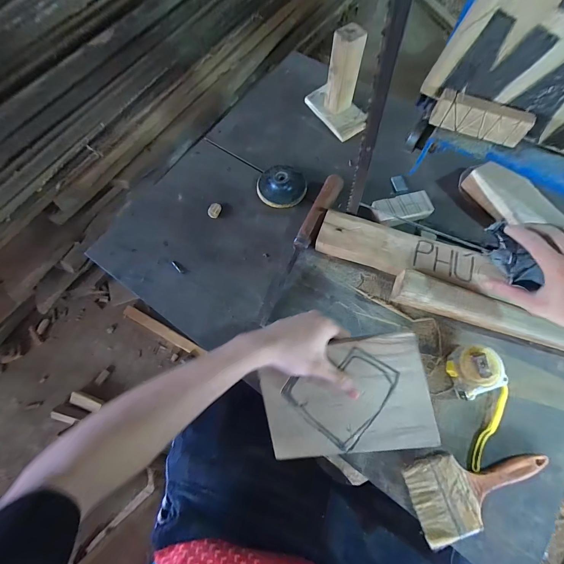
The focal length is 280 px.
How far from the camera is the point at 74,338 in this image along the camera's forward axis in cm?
119.0

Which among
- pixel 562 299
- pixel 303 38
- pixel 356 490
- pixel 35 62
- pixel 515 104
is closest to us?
pixel 515 104

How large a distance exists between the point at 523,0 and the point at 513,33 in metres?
0.018

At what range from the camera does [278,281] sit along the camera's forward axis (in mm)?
470

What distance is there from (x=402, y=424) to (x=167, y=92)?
4.563ft

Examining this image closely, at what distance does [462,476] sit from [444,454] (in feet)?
0.106

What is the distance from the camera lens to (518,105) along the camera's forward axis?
24.3 centimetres

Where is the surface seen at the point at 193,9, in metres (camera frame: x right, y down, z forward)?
(-0.350, -1.084, 1.127)

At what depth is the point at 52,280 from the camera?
108.0 centimetres

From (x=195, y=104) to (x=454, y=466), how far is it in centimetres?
141.0

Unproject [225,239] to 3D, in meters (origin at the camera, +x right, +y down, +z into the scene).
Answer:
(-0.100, -0.075, 0.503)

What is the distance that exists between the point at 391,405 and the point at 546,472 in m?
0.243

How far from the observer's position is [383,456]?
394mm

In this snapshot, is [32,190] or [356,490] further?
[32,190]

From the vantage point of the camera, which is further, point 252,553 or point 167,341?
point 167,341

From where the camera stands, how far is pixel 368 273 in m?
0.478

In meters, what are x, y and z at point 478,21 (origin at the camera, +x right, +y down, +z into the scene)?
(0.144, -0.192, 0.209)

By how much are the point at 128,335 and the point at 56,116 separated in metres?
0.835

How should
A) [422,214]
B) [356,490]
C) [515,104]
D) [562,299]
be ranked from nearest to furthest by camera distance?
1. [515,104]
2. [562,299]
3. [356,490]
4. [422,214]

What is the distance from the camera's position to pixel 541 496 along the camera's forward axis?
14.59 inches

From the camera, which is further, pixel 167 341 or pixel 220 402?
pixel 167 341

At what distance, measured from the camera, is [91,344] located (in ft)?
3.955

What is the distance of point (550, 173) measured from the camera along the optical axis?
0.855ft
